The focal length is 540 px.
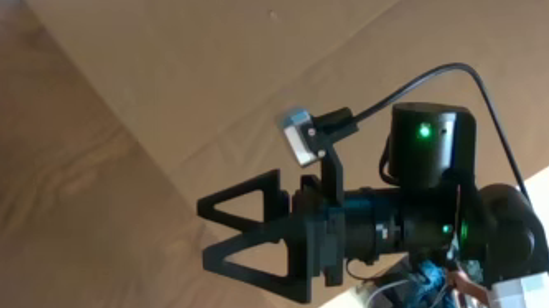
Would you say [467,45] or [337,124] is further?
[467,45]

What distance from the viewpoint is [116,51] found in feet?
3.47

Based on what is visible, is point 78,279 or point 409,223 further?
point 78,279

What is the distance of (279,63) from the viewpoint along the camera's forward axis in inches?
39.23

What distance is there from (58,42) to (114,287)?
511 mm

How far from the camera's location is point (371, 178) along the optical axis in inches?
40.06

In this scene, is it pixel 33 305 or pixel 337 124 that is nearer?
pixel 337 124

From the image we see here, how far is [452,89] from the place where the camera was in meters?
0.94

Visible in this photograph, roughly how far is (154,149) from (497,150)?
2.168 ft

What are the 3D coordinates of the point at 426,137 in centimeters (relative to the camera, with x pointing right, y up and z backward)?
(12.0, 1.3, -41.0)

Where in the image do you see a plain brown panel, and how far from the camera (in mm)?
(319, 28), 964 mm

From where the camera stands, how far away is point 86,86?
106.8 cm

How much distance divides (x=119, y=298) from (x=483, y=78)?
70.0 cm

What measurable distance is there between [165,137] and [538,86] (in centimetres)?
70.7

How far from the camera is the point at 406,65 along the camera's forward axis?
948mm

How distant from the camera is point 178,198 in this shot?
1094 mm

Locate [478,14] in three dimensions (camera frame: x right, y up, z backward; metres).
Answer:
(0.355, 0.244, -0.896)

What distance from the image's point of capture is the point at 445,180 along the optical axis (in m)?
0.41
